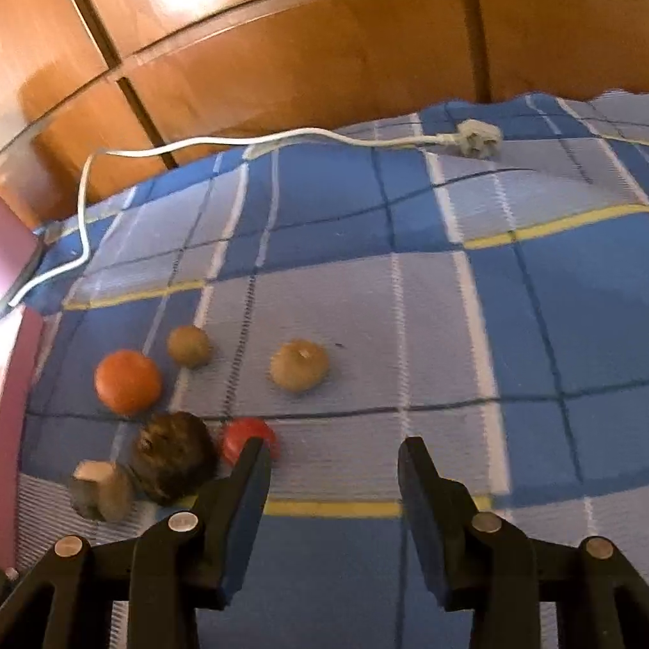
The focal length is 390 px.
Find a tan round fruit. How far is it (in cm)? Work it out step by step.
Pixel: (300, 367)
Endpoints: (269, 366), (329, 366)
Size in the image = 329 − 269 = 60 px
Real size ≈ 3.0 cm
Depth = focal length × real size / size in the image = 390 × 3.0 / 60 = 19.5 cm
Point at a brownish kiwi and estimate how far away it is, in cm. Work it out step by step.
Pixel: (190, 345)
Endpoints: (179, 326), (199, 367)
Size in the image = √((199 − 179)² + (367 − 326)²) = 46 px
Real size ≈ 2.7 cm
Depth = focal length × real size / size in the image = 390 × 2.7 / 46 = 22.9 cm
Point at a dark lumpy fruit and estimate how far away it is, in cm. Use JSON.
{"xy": [175, 456], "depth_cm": 17.1}
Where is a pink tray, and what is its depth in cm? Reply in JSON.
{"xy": [15, 408], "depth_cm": 23.3}
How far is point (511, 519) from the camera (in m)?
0.136
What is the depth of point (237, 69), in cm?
34.1
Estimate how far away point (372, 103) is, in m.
0.371
